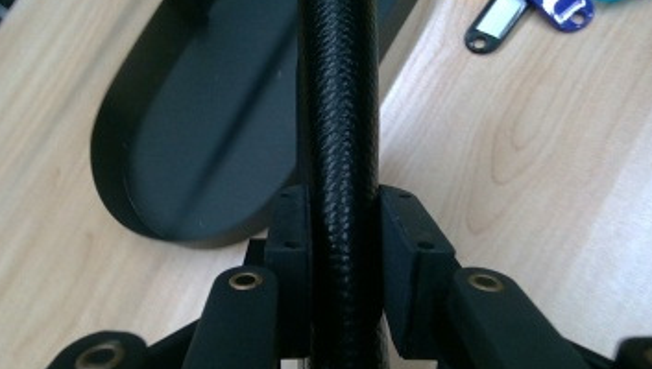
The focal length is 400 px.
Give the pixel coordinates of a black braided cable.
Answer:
(337, 113)

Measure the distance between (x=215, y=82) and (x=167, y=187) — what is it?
0.268ft

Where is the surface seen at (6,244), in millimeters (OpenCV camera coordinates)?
(-244, 46, 289)

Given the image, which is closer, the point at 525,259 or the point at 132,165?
the point at 525,259

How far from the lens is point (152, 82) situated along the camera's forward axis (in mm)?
289

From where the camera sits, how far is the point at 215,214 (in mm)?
252

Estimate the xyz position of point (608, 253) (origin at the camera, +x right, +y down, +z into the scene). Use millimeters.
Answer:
(133, 33, 195)

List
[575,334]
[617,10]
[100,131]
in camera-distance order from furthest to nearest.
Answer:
[100,131], [617,10], [575,334]

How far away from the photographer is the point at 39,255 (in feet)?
0.91

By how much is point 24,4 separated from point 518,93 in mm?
437

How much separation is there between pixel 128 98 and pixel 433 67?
0.678ft

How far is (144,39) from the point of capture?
0.27 m

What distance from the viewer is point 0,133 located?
326 millimetres

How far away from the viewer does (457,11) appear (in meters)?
0.25

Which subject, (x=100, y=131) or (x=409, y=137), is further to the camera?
(x=100, y=131)

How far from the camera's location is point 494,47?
23.6 centimetres

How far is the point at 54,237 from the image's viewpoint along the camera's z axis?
0.916ft

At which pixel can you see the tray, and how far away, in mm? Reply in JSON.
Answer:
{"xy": [189, 131], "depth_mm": 275}

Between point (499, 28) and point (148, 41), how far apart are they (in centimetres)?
22.7
